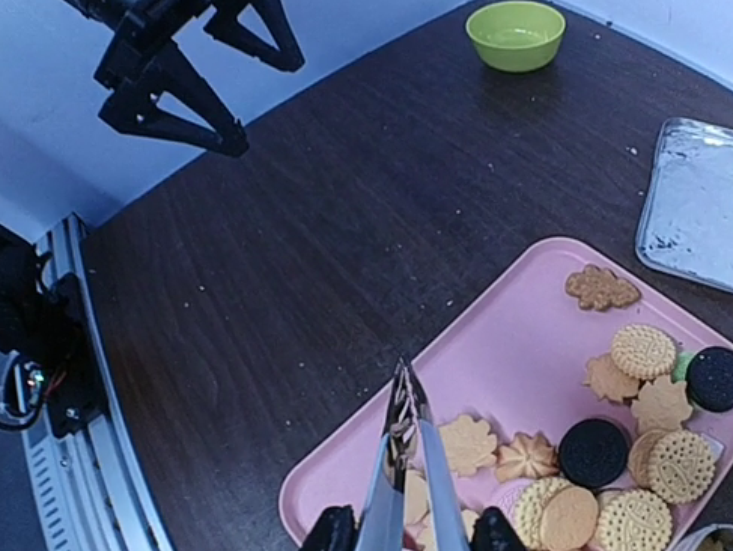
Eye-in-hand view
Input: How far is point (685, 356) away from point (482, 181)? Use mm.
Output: 240 millimeters
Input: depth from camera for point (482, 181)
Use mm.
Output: 458 millimeters
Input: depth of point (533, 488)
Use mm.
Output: 280 millimeters
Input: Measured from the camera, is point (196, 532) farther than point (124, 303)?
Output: No
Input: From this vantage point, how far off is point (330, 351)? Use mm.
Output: 399 millimeters
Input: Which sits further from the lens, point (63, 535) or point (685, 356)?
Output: Point (63, 535)
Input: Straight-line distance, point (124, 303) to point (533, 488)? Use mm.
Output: 423 millimeters
